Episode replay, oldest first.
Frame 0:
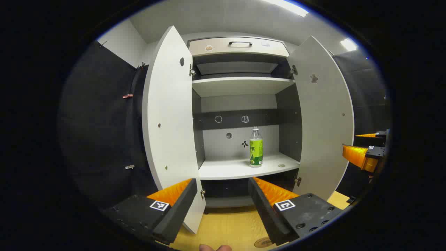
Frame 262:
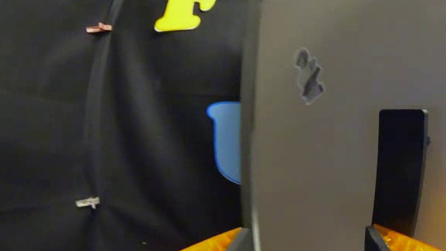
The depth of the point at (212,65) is 85 cm.
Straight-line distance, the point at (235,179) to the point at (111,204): 55 cm.
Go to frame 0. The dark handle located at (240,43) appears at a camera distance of 41 cm.
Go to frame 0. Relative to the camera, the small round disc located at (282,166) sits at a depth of 44 cm.
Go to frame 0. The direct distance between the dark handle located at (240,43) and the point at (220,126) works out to 56 cm.
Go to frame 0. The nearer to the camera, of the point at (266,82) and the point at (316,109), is the point at (316,109).
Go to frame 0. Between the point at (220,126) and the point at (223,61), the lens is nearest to the point at (223,61).
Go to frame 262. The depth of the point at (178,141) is 87 cm.
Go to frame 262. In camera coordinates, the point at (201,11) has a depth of 86 cm.
